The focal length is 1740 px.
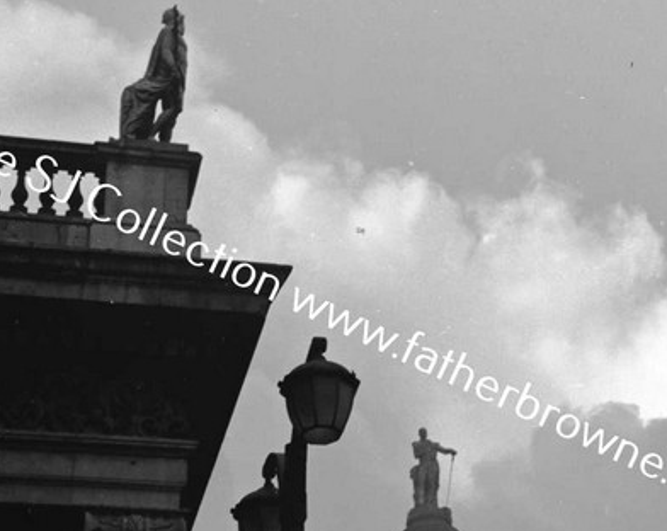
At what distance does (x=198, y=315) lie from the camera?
1609cm

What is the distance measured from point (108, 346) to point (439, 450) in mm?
62008

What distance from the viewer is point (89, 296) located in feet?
52.0

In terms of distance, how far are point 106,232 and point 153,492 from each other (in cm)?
275

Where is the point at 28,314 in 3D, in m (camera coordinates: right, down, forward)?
(-2.80, 0.45, 15.89)

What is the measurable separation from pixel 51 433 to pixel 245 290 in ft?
7.21

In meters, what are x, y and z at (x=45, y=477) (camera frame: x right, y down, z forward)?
(-2.57, 1.89, 15.42)

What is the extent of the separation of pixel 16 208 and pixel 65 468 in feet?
9.83

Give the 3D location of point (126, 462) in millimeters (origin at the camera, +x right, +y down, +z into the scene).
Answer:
(-1863, 1772, 15617)

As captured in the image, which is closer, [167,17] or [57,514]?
[57,514]

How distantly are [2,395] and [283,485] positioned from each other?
174 inches

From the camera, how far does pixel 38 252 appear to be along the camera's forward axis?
15737mm

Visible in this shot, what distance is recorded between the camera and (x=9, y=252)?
1567cm

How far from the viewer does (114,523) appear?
15227 mm

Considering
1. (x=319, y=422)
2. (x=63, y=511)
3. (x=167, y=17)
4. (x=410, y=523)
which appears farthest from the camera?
(x=410, y=523)

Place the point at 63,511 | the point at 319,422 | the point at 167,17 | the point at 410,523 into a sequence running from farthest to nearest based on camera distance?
the point at 410,523 → the point at 167,17 → the point at 63,511 → the point at 319,422

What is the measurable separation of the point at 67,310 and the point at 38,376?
27.0 inches

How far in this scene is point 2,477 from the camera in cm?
1537

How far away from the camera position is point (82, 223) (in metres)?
16.9

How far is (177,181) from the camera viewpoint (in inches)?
681

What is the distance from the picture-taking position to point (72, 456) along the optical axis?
1556 cm

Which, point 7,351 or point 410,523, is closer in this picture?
point 7,351
